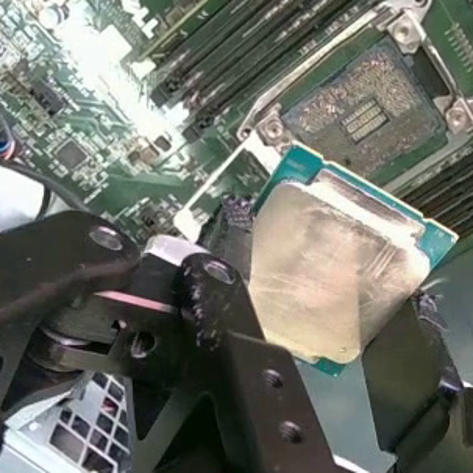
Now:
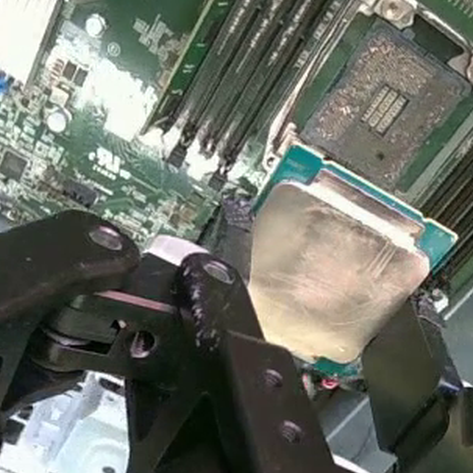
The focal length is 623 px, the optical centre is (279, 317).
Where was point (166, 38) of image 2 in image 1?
out of view
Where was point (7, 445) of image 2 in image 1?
out of view
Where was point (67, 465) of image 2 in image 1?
out of view
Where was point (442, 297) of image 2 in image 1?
hidden
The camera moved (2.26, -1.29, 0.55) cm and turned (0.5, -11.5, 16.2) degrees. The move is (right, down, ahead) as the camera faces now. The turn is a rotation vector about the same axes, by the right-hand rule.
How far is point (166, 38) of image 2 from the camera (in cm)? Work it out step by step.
In image 1: out of view, so can't triangulate
Depth ≈ 25.6 cm
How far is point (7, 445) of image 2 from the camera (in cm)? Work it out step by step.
In image 1: out of view, so can't triangulate
Depth ≈ 29.0 cm
